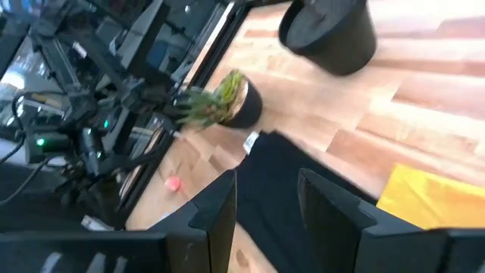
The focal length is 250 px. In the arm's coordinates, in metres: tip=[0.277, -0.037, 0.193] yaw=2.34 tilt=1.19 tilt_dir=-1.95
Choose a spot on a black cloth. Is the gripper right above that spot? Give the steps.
Black cloth: at (270, 220)
Spot straight below the gripper: (420, 252)
Gap right in the picture ≈ -0.160 m
Gap up in the picture ≈ 0.063 m
Picture right, in the arm's axes = (cos(yaw), sin(yaw)) = (cos(2.34), sin(2.34)) = (-0.696, 0.718)
Picture up, in the arm's axes = (-sin(yaw), cos(yaw)) = (-0.718, -0.696)
Move = gap right × picture right + gap up × picture up = -0.160 × (-0.696, 0.718) + 0.063 × (-0.718, -0.696) = (0.066, -0.159) m
New position = tip + move = (0.277, -0.037) + (0.066, -0.159) = (0.343, -0.196) m
Distance to move = √(0.066² + (-0.159)²) = 0.172 m
Lined up (within 0.02 m)? 0.172 ≥ 0.02, so no
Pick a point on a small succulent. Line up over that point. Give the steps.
Small succulent: at (209, 105)
Spot straight below the gripper: (420, 252)
Gap right in the picture ≈ -0.207 m
Gap up in the picture ≈ 0.255 m
Picture right, in the arm's axes = (cos(yaw), sin(yaw)) = (cos(2.34), sin(2.34)) = (-0.696, 0.718)
Picture up, in the arm's axes = (-sin(yaw), cos(yaw)) = (-0.718, -0.696)
Move = gap right × picture right + gap up × picture up = -0.207 × (-0.696, 0.718) + 0.255 × (-0.718, -0.696) = (-0.039, -0.326) m
New position = tip + move = (0.277, -0.037) + (-0.039, -0.326) = (0.238, -0.363) m
Distance to move = √((-0.039)² + (-0.326)²) = 0.328 m
Already lined up (within 0.02 m)? 0.328 ≥ 0.02, so no
